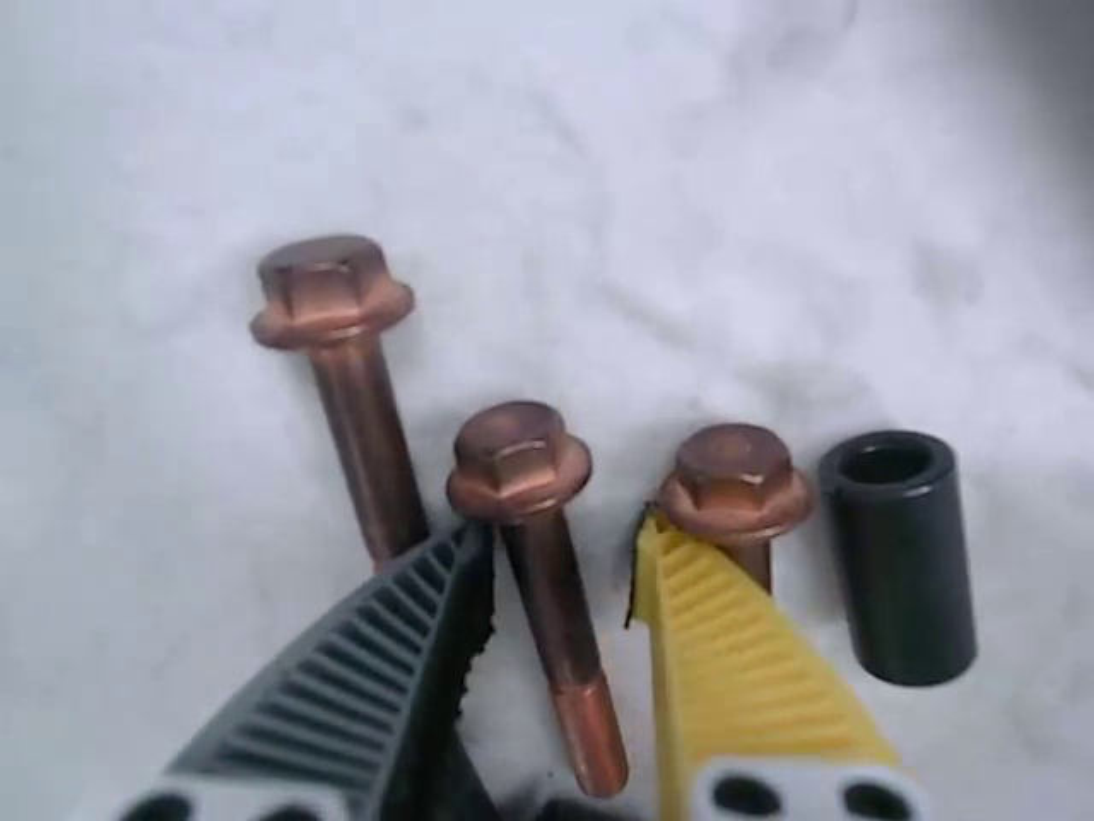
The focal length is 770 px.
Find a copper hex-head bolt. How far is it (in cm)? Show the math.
Position in the image: (735, 491)
Opposite edges: (681, 448), (792, 527)
Size in pixels = √((792 - 681)² + (527 - 448)²) = 136 px
True size ≈ 1.8 cm
Depth = focal length · true size / size in pixels = 770 · 1.8 / 136 = 10.2 cm
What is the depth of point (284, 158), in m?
0.106
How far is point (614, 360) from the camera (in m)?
0.115
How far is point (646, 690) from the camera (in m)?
0.139
